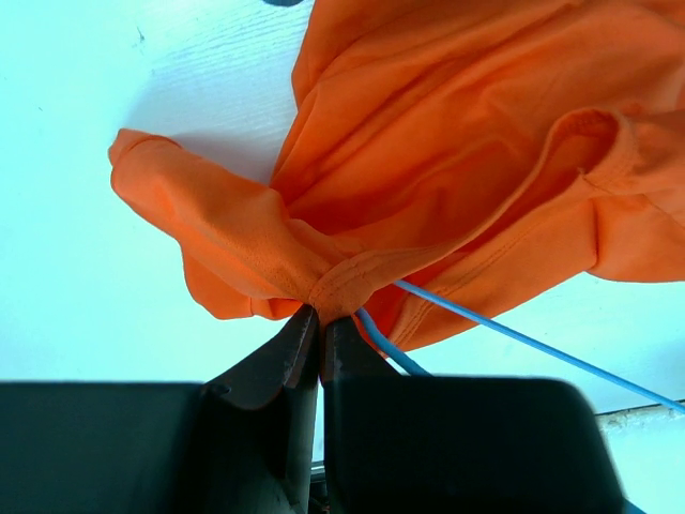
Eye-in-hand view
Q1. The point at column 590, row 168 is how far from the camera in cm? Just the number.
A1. 24.0

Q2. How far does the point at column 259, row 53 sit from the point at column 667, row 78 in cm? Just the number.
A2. 25.3

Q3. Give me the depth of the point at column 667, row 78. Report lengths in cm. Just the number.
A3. 24.4

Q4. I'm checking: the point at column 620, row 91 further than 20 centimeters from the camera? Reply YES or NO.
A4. YES

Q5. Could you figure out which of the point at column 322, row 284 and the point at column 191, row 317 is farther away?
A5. point at column 191, row 317

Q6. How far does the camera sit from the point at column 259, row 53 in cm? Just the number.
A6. 28.2

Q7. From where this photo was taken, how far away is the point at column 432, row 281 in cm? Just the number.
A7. 24.2

